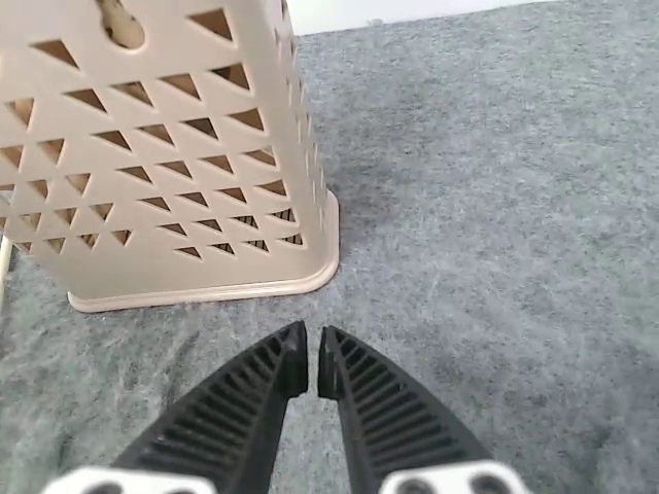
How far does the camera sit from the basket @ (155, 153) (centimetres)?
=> Close to 16.1 cm.
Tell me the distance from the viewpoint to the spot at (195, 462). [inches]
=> Its depth is about 3.1 in.
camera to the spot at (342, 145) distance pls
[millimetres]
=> It's about 283 mm away.
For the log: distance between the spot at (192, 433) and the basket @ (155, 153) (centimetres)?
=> Around 10.7 cm.
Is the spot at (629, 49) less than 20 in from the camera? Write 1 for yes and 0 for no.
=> 1
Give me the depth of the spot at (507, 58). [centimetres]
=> Maybe 31.2 cm.
